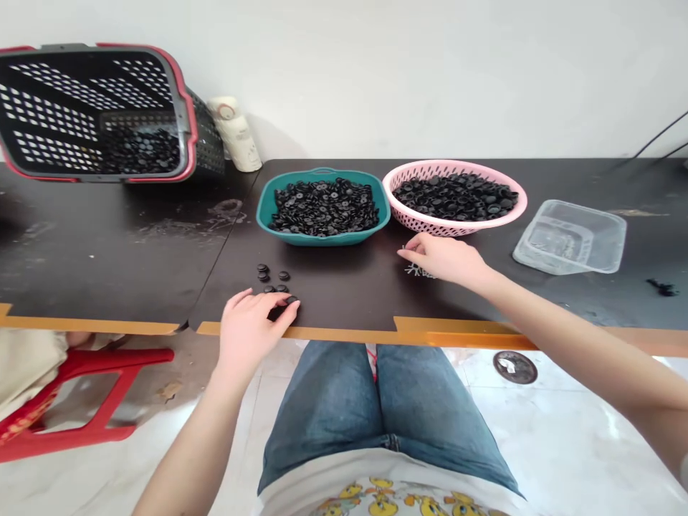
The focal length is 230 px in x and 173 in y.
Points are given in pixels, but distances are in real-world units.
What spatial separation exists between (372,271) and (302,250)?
142 mm

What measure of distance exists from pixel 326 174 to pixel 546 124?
1.943 feet

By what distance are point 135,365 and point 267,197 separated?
0.97 metres

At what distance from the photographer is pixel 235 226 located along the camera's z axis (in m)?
0.44

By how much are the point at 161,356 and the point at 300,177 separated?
1157mm

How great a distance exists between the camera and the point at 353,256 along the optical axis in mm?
424

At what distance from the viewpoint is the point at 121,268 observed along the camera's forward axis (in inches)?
14.95

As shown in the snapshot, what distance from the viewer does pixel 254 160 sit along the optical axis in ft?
1.78

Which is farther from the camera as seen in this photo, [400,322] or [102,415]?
[102,415]

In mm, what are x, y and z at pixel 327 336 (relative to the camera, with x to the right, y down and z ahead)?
(-25, 147, 318)

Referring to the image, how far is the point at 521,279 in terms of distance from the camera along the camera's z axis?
406 mm

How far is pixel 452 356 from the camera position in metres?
0.90

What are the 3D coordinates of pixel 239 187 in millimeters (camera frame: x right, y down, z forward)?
(-255, -226, 529)

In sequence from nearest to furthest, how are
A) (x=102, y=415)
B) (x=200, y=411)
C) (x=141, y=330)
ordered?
(x=200, y=411) → (x=141, y=330) → (x=102, y=415)

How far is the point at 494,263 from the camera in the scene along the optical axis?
0.42 metres

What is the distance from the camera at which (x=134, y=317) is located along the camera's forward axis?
32.3 centimetres

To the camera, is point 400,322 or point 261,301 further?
point 400,322

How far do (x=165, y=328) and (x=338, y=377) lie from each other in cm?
31.9

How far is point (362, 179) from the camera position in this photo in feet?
1.44

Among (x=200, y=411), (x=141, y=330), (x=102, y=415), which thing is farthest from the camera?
(x=102, y=415)

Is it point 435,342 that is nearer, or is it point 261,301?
point 261,301

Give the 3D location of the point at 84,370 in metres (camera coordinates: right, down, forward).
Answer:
(-0.698, 0.402, 0.551)

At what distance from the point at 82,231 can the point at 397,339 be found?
2.221 ft
